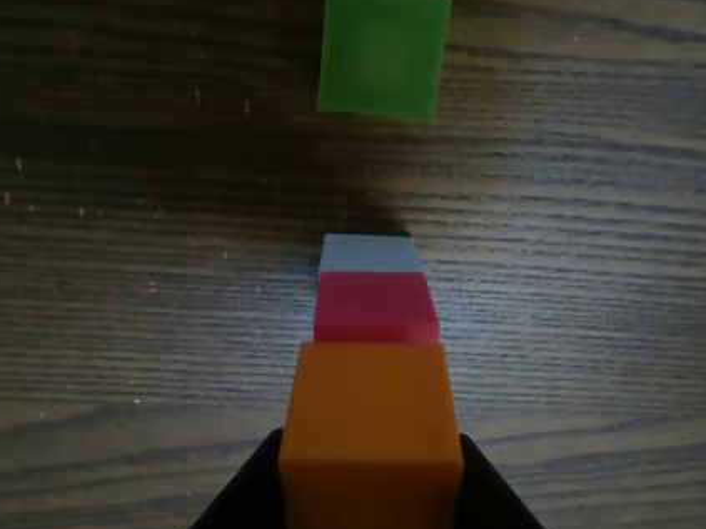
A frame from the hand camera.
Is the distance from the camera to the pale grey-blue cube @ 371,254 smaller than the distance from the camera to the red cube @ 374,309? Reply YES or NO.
NO.
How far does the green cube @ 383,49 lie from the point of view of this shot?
113 millimeters from the camera.
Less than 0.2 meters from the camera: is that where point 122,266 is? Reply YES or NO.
YES.
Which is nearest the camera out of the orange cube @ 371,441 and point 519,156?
The orange cube @ 371,441, it seems.
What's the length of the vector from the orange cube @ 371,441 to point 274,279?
Somewhere around 88 millimeters.
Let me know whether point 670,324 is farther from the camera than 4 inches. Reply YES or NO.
YES.
